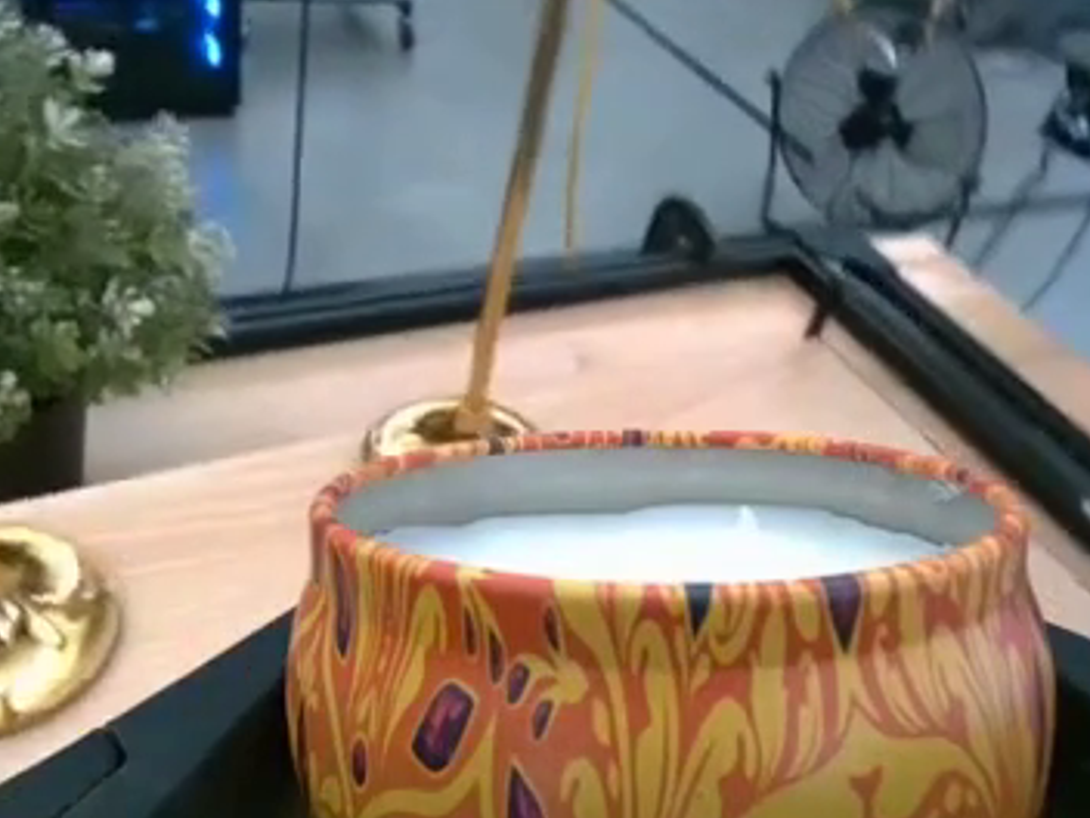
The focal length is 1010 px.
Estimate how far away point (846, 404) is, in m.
0.656
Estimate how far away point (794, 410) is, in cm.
64.1
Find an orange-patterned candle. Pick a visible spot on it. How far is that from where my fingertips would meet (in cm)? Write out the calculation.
Where the fingertips would meet: at (625, 628), depth ≈ 11.0 cm
Orange-patterned candle: at (670, 698), depth ≈ 6.2 cm
Ahead = object depth - fingertip depth = 6.2 - 11.0 = -4.8 cm
Right of the fingertips ≈ -0.2 cm
Down from the fingertips ≈ -0.4 cm
Straight-line distance = √(ahead² + right² + down²) = √((-4.8)² + (-0.2)² + (-0.4)²) = 4.8 cm
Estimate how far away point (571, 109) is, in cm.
297.2
